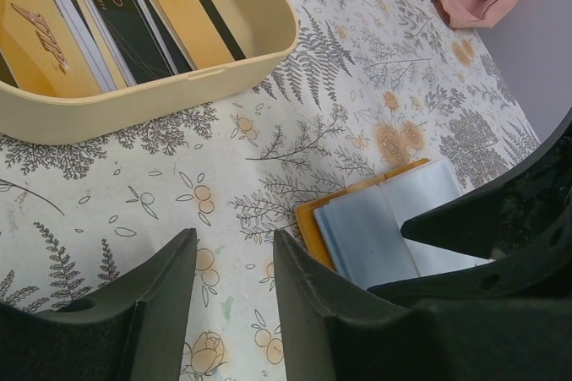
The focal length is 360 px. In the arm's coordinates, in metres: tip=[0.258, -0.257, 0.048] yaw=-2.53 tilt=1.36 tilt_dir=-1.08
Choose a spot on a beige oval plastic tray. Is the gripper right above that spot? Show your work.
Beige oval plastic tray: at (34, 117)
Where the gripper would land: (192, 261)
Offset right in the picture ≈ -0.082 m
Offset up in the picture ≈ 0.036 m
Picture right, in the arm's axes = (cos(yaw), sin(yaw)) = (cos(-2.53), sin(-2.53)) = (-0.819, -0.574)
Picture up, in the arm's axes = (-sin(yaw), cos(yaw)) = (0.574, -0.819)
Move = offset right · picture right + offset up · picture up = -0.082 · (-0.819, -0.574) + 0.036 · (0.574, -0.819) = (0.088, 0.018) m
Goal = tip + move = (0.258, -0.257) + (0.088, 0.018) = (0.346, -0.239) m
Length of the move = √(0.088² + 0.018²) = 0.090 m
Lined up (within 0.02 m)? 0.090 ≥ 0.02, so no
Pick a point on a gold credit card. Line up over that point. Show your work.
Gold credit card: at (26, 23)
Where the gripper would land: (192, 261)
Offset right in the picture ≈ -0.096 m
Offset up in the picture ≈ 0.082 m
Picture right, in the arm's axes = (cos(yaw), sin(yaw)) = (cos(-2.53), sin(-2.53)) = (-0.819, -0.574)
Picture up, in the arm's axes = (-sin(yaw), cos(yaw)) = (0.574, -0.819)
Move = offset right · picture right + offset up · picture up = -0.096 · (-0.819, -0.574) + 0.082 · (0.574, -0.819) = (0.126, -0.012) m
Goal = tip + move = (0.258, -0.257) + (0.126, -0.012) = (0.384, -0.269) m
Length of the move = √(0.126² + (-0.012)²) = 0.127 m
Lined up already (within 0.02 m)? 0.127 ≥ 0.02, so no
